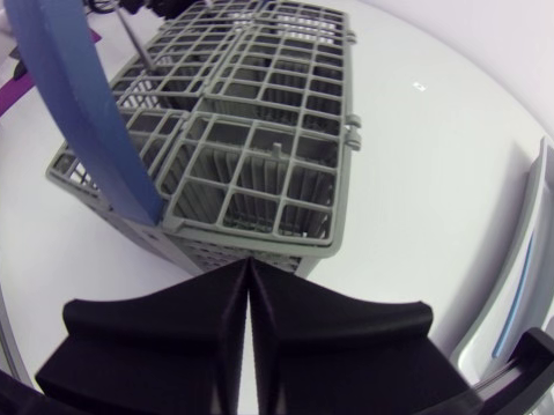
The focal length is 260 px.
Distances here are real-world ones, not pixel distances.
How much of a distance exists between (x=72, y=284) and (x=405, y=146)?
37.3 cm

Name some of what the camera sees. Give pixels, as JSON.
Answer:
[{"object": "blue handle", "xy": [76, 104]}]

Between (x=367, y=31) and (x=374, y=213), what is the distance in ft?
1.264

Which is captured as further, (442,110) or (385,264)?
(442,110)

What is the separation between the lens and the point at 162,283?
0.193m

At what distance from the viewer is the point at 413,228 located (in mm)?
220

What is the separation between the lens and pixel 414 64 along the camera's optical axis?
0.352 metres

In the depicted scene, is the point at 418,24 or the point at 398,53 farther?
the point at 418,24

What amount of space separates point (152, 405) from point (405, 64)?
47.4cm

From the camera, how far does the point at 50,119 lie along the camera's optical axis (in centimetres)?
28.8

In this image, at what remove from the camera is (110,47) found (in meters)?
0.384

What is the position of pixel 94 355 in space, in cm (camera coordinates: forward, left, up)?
(3.3, 3.1, -2.7)

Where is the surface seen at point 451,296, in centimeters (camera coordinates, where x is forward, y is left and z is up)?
(19.0, -15.9, -8.1)

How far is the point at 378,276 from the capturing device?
0.200 m

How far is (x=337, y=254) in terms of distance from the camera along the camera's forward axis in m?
0.209

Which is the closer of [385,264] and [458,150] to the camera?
[385,264]

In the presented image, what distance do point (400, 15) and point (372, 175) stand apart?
51.6 centimetres

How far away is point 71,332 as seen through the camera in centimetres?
3.5
